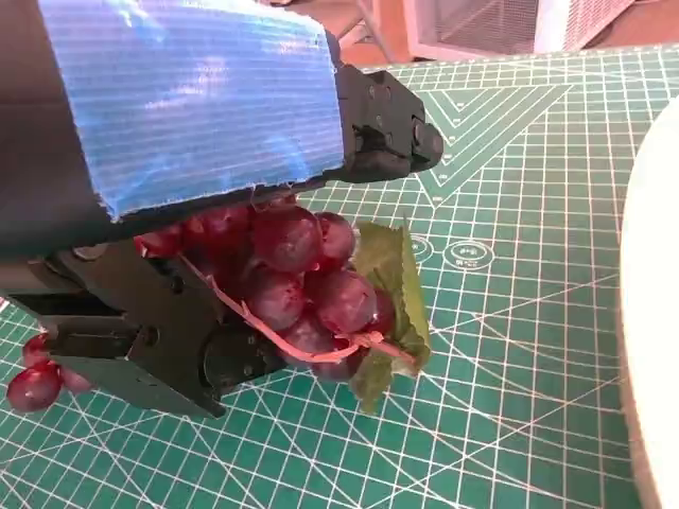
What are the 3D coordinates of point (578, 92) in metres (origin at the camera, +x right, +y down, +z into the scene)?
(0.138, -0.094, 0.236)

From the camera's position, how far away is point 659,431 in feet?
0.243

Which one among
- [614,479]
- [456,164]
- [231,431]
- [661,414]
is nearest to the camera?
[661,414]

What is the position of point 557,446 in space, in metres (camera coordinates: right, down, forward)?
(0.067, 0.058, 0.126)

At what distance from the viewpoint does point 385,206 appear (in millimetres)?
213

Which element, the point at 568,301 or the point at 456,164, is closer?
the point at 568,301

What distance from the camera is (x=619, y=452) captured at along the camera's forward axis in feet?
0.399

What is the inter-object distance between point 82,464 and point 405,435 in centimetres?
12.6

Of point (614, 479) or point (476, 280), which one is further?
point (476, 280)

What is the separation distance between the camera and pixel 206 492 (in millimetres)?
142

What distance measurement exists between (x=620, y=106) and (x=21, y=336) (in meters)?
0.339

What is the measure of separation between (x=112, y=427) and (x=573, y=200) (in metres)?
0.220

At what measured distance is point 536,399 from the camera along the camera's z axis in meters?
0.136

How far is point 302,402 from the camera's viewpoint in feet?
0.509

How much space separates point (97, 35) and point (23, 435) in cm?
19.5

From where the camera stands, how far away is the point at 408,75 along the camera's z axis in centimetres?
29.4

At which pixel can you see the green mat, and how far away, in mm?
(509,212), 191 mm

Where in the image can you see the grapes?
[292,280]

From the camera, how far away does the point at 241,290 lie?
10.6 centimetres
